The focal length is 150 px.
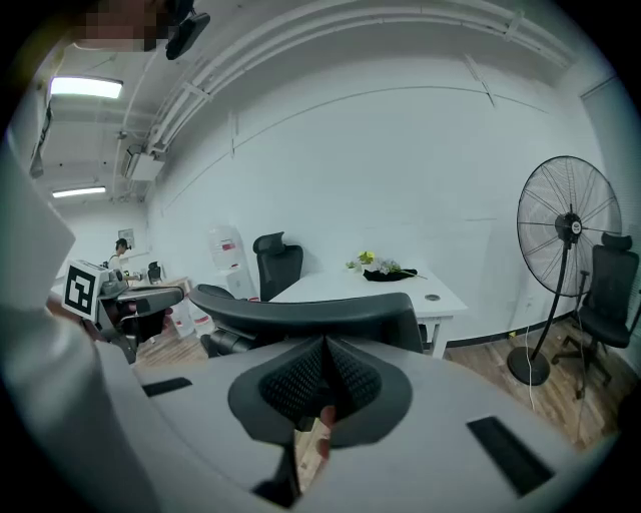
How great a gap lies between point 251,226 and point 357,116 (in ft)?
4.797

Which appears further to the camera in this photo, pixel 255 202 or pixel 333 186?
pixel 255 202

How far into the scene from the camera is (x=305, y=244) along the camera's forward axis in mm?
1361

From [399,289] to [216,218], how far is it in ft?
7.101

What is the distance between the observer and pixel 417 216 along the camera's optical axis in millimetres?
992

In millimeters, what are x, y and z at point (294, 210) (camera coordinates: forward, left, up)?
(1341, 218, 416)

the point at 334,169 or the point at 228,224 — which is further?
the point at 228,224

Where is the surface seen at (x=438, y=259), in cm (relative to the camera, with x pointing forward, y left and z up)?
(98.6, -90.4, -1.7)

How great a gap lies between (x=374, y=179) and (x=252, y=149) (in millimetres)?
1329

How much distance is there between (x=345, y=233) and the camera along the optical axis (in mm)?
1215

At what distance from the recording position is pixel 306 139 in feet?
3.852

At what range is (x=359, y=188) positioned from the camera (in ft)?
3.631

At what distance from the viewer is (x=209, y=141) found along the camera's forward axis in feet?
5.412

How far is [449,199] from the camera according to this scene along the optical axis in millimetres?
879

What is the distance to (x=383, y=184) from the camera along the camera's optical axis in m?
1.038

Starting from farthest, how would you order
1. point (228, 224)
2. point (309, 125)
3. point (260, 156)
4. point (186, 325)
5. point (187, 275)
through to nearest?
point (187, 275) > point (186, 325) > point (228, 224) > point (260, 156) > point (309, 125)

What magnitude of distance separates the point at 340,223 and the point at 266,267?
81.0cm
